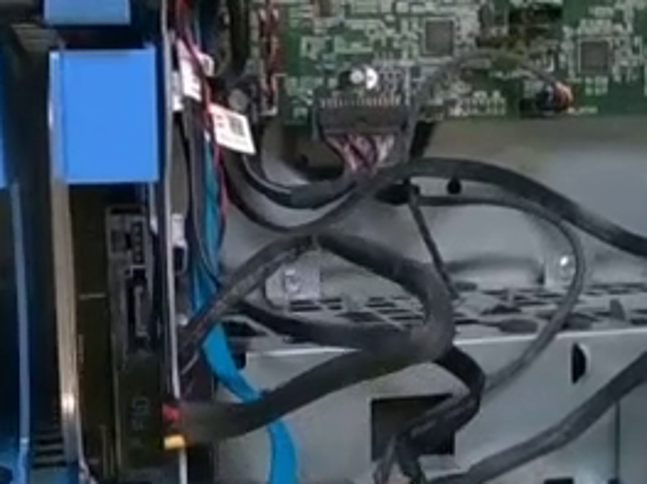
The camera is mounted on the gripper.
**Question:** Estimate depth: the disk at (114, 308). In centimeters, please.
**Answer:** about 19.7 centimeters

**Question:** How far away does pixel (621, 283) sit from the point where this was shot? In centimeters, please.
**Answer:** about 37.0 centimeters

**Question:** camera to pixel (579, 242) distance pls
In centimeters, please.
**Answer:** about 37.1 centimeters

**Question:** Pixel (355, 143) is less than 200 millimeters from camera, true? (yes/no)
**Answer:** no

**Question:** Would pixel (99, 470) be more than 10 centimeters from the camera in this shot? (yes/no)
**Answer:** yes

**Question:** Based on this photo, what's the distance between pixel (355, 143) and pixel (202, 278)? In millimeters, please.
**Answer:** about 104 millimeters

